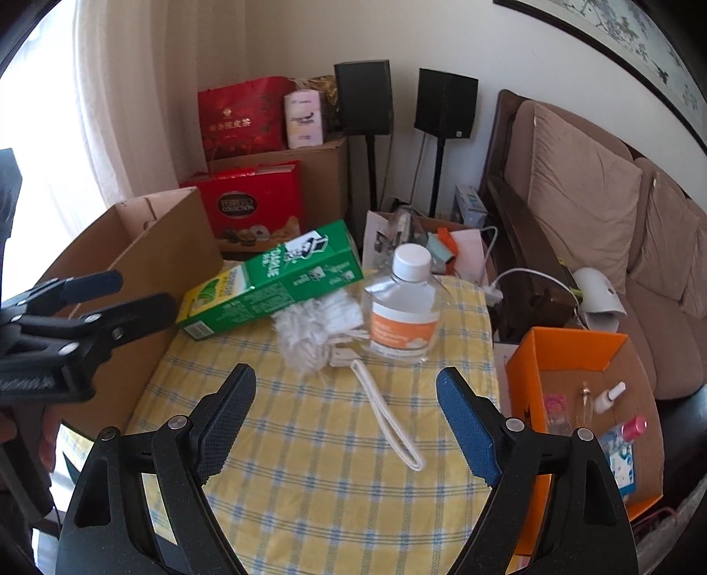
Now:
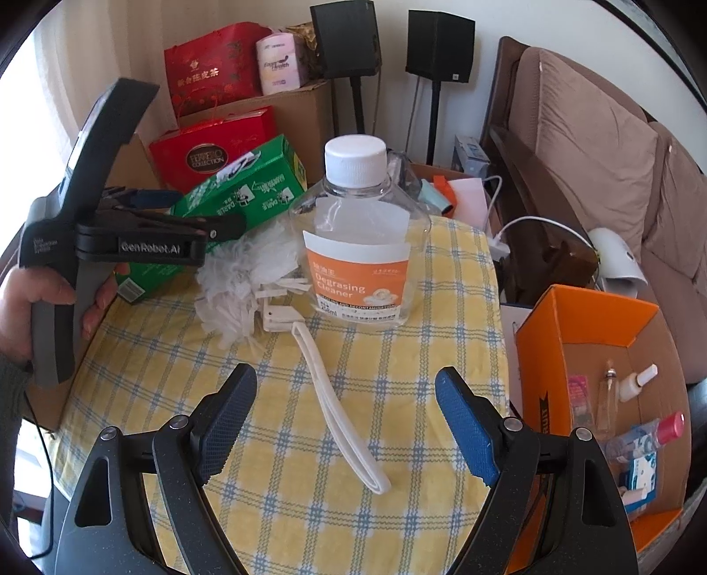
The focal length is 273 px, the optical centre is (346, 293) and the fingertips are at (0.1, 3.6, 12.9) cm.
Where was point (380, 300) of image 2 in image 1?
[416, 345]
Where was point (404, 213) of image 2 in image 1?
[432, 289]
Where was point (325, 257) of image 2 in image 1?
[386, 318]
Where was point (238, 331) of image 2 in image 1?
[314, 367]
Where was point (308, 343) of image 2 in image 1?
[365, 374]
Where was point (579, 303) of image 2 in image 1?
[556, 339]
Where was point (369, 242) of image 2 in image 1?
[415, 311]
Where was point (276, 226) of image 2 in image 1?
[339, 293]
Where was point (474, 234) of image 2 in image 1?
[475, 290]
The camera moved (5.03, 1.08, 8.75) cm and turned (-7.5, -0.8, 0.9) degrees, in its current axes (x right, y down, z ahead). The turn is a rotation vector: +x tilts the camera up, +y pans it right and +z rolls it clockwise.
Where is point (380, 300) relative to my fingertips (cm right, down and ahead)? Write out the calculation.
Same point in image 1: (416, 345)
Lens distortion: too large to triangulate
Depth by eye ≈ 17.1 cm
Right of the camera = (x - centre x) * depth / focal length = (380 - 346) * 17.1 / 273 = 2.1 cm
Down from the camera = (y - centre y) * depth / focal length = (300 - 293) * 17.1 / 273 = 0.4 cm
Offset = (right, down, depth) - fingertips = (2.1, 0.4, 17.1) - (0.1, 3.6, 12.9) = (2.0, -3.2, 4.2) cm
Between the fingers? no
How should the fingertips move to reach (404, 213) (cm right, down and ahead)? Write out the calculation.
Same point in image 1: (432, 289)
Lens distortion: too large to triangulate
Depth by eye ≈ 12.9 cm
Right of the camera ≈ 2.9 cm
Down from the camera ≈ -4.0 cm
Offset = (right, down, depth) - fingertips = (2.9, -4.0, 12.9) - (0.1, 3.6, 12.9) = (2.8, -7.6, 0.0) cm
Between the fingers? no
